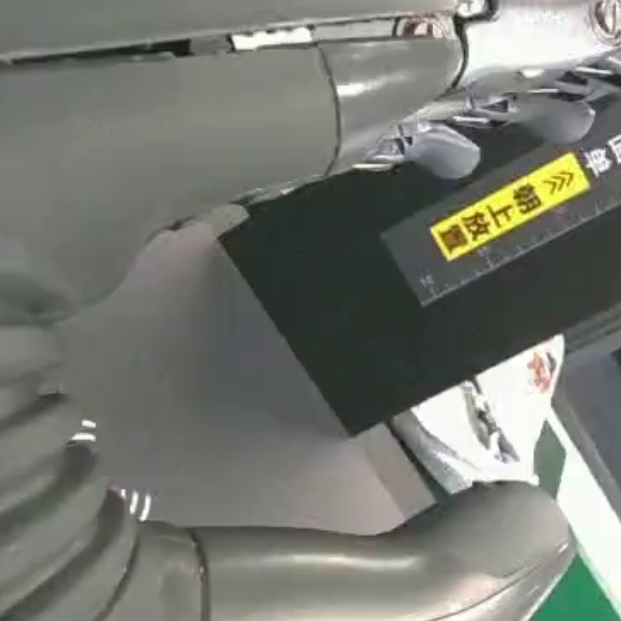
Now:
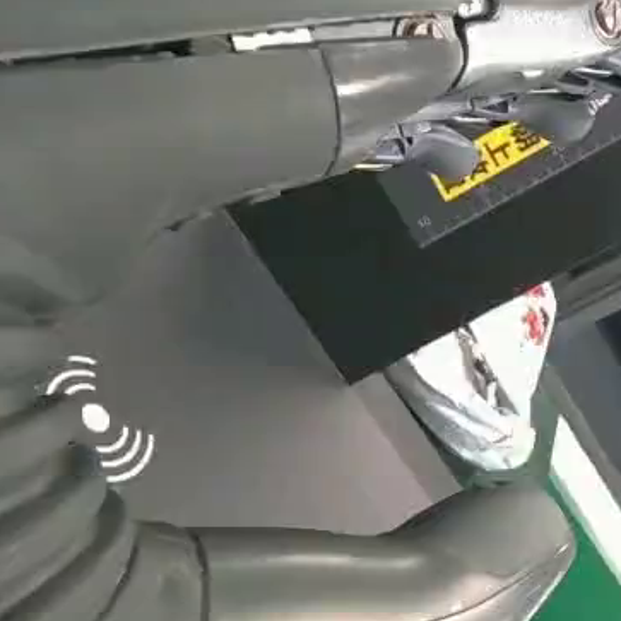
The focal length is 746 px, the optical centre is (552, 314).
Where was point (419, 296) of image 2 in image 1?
[422, 351]
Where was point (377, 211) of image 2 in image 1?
[378, 266]
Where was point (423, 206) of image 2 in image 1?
[425, 264]
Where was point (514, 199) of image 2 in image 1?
[517, 259]
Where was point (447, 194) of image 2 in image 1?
[449, 253]
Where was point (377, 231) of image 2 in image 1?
[381, 286]
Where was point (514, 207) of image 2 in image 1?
[516, 266]
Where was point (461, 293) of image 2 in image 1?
[462, 349]
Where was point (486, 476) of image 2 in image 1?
hidden
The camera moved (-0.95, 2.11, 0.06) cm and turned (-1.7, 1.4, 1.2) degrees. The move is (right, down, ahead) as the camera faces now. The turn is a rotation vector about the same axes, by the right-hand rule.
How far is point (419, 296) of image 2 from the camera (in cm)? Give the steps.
Same point in image 1: (422, 351)
Lens distortion: small
Without the rotation = (422, 351) rotated by (1.7, -1.4, -1.2) degrees = (404, 332)
Parallax in y = 332 - 296 = 36 px
Pixels from centre = 332 - 314 = 18 px
Depth = (focal length * move down - pixels from centre * move ahead) / parallax = (746 * 2.11 - 18 * 0.06) / 36 = (1574.06 - 1.08) / 36 = 1572.98 / 36 = 43.7 cm
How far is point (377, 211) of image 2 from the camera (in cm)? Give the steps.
Same point in image 1: (378, 266)
Lens distortion: small
Without the rotation = (378, 266) rotated by (1.7, -1.4, -1.2) degrees = (357, 247)
Parallax in y = 247 - 211 = 36 px
Pixels from centre = 247 - 314 = -67 px
Depth = (focal length * move down - pixels from centre * move ahead) / parallax = (746 * 2.11 - (-67) * 0.06) / 36 = (1574.06 - (-4.02)) / 36 = 1578.08 / 36 = 43.8 cm
